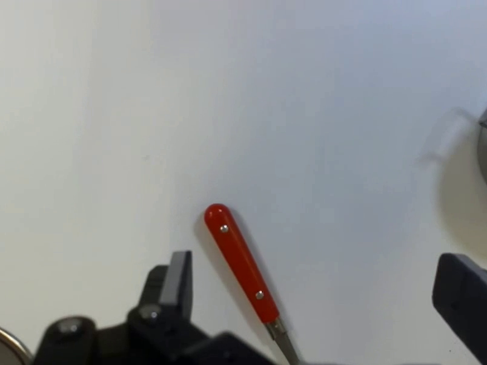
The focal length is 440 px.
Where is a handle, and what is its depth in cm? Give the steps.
Pixel: (218, 218)
Endpoints: (211, 205), (272, 320)
Span in the image = sqrt((272 - 211)**2 + (320 - 205)**2) = 130 px
Physical span ~ 8.7 cm
Depth = focal length * physical span / span in the image = 440 * 8.7 / 130 = 29.4 cm
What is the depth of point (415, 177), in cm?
29.3
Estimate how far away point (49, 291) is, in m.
0.297
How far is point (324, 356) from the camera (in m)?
0.311
